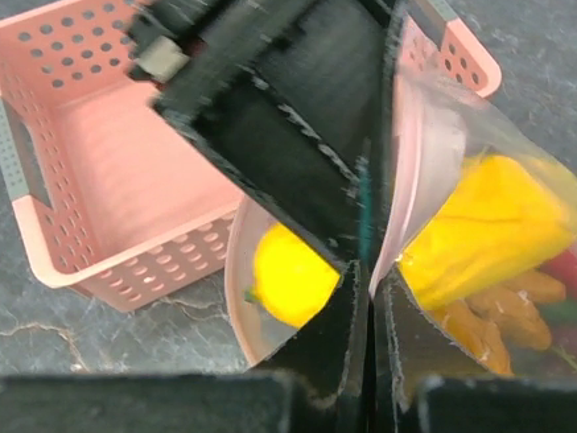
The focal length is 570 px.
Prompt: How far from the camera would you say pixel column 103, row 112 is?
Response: 18.5 inches

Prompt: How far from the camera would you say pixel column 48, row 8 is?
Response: 16.3 inches

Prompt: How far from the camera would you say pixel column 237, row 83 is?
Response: 6.0 inches

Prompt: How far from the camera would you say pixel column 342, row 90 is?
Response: 6.3 inches

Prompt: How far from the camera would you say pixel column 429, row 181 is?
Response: 5.7 inches

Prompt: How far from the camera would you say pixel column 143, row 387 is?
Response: 1.4 inches

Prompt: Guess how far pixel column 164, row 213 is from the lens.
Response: 16.6 inches

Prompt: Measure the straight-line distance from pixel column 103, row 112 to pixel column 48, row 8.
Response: 3.4 inches

